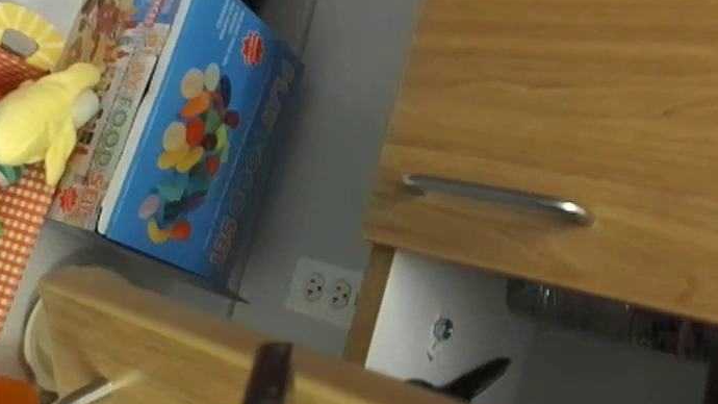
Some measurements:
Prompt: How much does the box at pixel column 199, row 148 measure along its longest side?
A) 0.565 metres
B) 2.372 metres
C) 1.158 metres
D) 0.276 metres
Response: D)

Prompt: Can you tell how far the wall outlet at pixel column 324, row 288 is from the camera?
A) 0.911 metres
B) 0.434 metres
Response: A)

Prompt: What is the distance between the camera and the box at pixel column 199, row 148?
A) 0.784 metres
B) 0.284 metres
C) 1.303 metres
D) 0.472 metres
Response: A)

